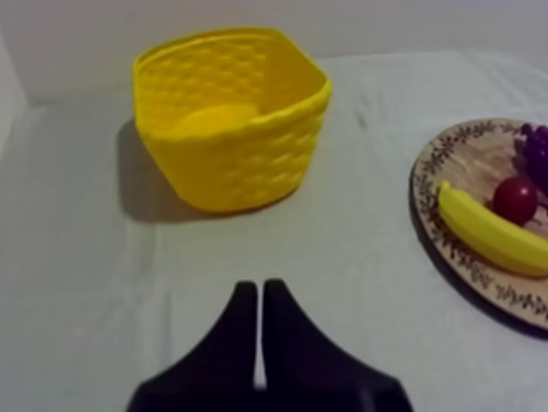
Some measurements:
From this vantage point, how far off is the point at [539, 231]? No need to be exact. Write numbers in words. Thirty-nine centimetres.
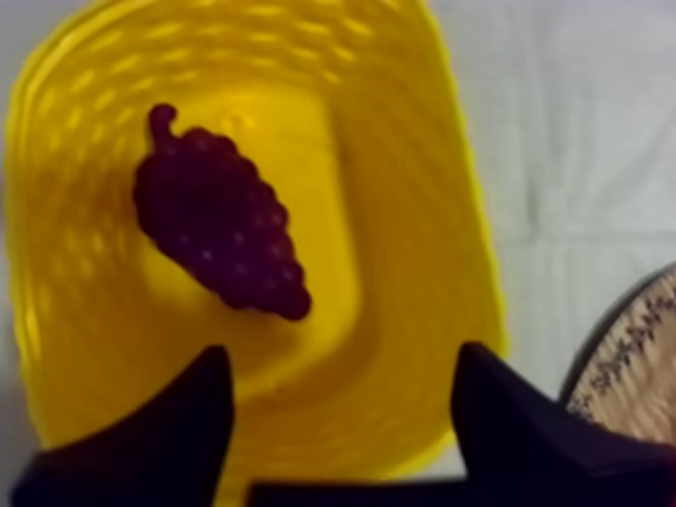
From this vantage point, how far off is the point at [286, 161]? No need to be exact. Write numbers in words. Thirty centimetres.
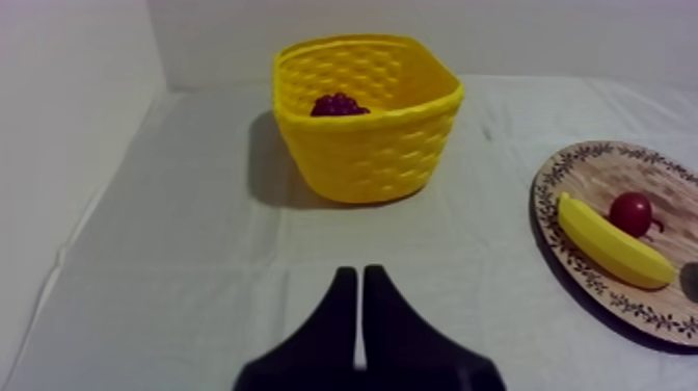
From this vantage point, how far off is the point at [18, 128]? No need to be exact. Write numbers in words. Thirty-one centimetres.
